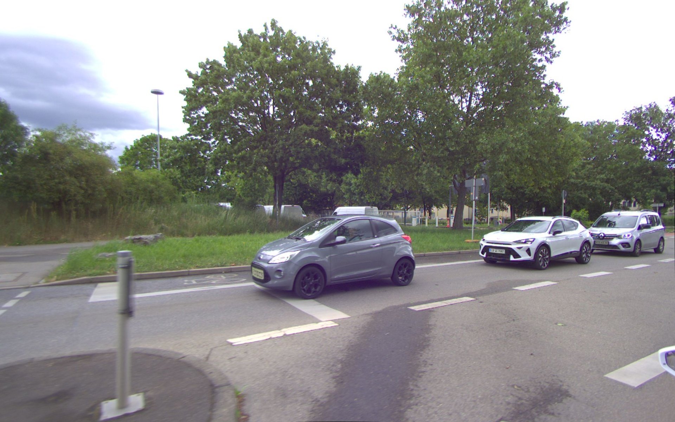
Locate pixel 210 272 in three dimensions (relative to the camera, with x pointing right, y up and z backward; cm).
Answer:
(-316, -138, -843)

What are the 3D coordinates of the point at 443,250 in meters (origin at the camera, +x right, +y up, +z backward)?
(3.96, -1.37, -13.25)

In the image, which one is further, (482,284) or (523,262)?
(523,262)

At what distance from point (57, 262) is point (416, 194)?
55.8m

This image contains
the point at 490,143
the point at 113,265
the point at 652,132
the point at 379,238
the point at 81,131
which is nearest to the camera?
the point at 379,238

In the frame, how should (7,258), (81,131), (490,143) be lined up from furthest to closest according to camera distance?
(490,143)
(81,131)
(7,258)

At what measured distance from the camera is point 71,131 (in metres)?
14.8

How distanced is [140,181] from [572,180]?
46257mm

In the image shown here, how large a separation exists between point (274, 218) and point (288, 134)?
530 cm

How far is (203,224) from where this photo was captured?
56.6ft

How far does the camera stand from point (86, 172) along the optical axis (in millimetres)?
13929

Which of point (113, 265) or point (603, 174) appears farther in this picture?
point (603, 174)

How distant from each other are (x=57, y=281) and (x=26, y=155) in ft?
33.1

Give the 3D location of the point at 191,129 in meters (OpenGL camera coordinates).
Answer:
(-9.42, 5.10, -21.88)

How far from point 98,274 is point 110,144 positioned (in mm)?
9562

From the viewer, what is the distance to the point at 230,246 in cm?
1046

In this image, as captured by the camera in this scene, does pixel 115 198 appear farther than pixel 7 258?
Yes

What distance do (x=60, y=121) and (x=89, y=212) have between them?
12.1ft

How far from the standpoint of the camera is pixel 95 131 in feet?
48.6

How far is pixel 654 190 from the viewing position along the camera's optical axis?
42263mm

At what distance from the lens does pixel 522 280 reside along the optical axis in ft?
25.6

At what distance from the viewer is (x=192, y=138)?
67.9 ft

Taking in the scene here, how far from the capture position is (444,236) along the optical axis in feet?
53.0
